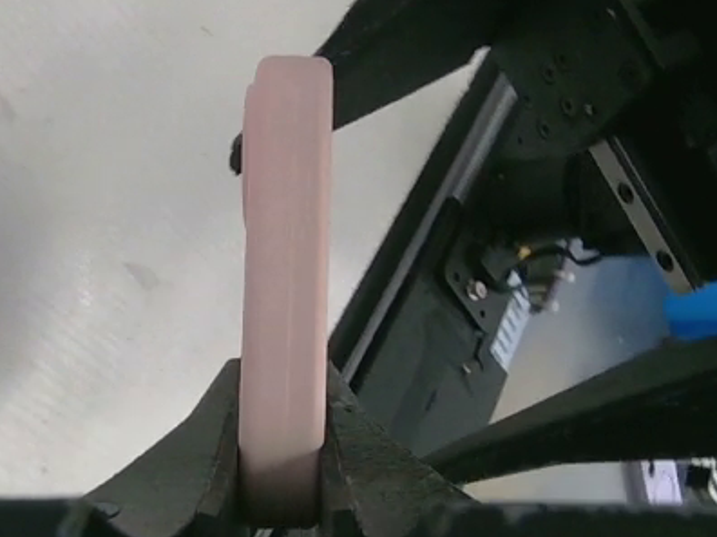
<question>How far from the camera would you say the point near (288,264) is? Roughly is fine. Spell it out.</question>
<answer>Ten centimetres.</answer>
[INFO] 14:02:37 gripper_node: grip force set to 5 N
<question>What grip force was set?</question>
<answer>5 N</answer>
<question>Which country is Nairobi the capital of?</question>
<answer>Nairobi is the capital of Kenya.</answer>
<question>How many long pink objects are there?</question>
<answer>Just one.</answer>
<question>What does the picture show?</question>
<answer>A gripper holds a long pale pink object above a whitish surface, with black mechanical parts to the right.</answer>
